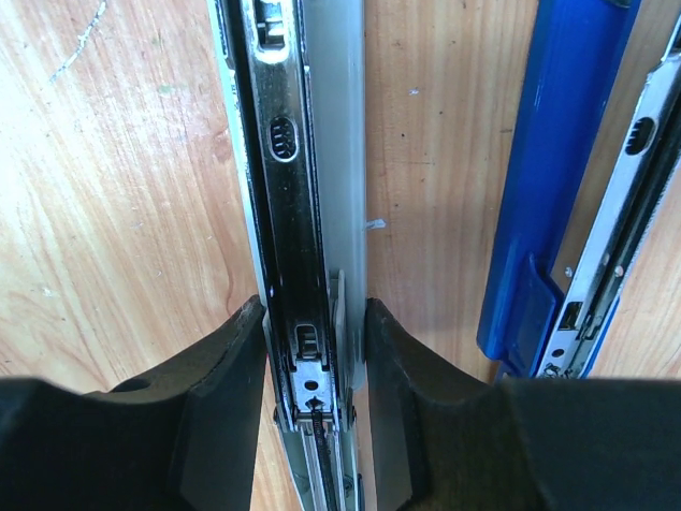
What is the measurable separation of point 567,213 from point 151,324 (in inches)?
5.71

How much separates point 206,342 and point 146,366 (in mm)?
85

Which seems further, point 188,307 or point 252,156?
point 188,307

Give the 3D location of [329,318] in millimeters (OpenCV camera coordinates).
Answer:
(-3, 16, 107)

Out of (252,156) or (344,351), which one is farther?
(344,351)

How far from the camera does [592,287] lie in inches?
4.75

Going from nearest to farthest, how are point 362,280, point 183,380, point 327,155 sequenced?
point 183,380, point 327,155, point 362,280

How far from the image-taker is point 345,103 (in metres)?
0.100

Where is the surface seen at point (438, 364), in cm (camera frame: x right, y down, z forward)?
(2.0, 2.3, 8.7)

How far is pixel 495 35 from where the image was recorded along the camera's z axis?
0.358ft

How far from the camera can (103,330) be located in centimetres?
15.6

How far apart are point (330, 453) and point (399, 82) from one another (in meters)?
0.113

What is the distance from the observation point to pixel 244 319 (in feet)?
0.379

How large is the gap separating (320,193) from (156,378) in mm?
50

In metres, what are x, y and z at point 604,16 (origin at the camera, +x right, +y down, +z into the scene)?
(0.063, -0.057, 0.099)

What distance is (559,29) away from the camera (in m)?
0.103

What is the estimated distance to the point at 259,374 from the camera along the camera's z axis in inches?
4.35

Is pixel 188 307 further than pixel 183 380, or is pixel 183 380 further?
pixel 188 307

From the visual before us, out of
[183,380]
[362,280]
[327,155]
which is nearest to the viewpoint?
[183,380]

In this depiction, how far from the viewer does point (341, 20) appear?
0.096 meters

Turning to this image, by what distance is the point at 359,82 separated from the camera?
0.339 feet

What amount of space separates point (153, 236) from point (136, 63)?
2.08 inches

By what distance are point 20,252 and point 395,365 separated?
130mm
